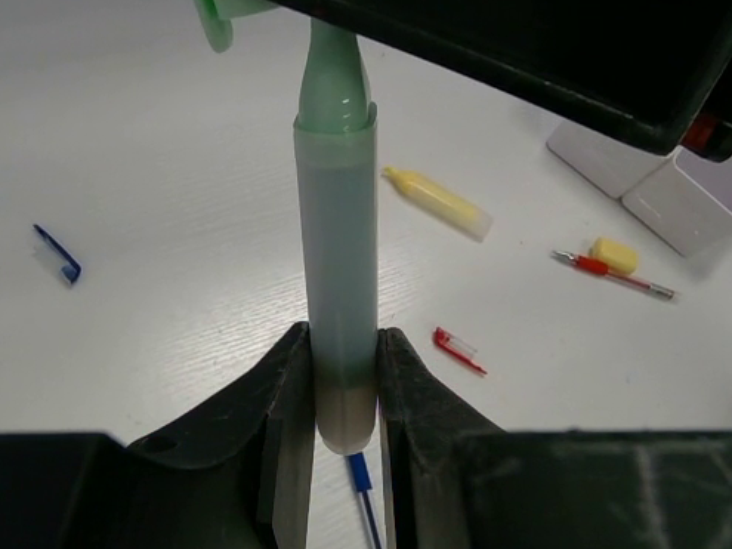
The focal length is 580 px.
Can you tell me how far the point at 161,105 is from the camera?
0.46 metres

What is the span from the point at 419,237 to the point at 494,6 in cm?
40.2

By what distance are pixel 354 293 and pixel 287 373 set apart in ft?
0.06

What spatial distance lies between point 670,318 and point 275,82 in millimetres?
414

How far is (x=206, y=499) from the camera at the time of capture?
45 mm

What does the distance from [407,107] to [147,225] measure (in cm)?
26.3

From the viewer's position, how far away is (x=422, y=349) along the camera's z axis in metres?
0.43

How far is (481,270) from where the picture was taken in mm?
483

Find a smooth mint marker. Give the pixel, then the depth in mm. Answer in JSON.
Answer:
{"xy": [334, 236], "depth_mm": 103}

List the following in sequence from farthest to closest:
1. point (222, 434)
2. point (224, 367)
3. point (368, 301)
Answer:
point (224, 367), point (368, 301), point (222, 434)

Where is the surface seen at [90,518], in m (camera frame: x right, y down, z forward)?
(-0.015, 0.014, 0.032)

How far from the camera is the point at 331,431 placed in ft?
0.39

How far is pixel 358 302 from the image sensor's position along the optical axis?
11.3 cm

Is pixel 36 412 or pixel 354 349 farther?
pixel 36 412

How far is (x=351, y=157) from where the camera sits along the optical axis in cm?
9.5

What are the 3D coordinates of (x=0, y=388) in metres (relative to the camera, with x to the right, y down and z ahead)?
(-0.216, 0.067, 0.340)

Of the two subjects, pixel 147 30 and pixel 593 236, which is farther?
pixel 593 236

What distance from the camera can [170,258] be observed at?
406 millimetres
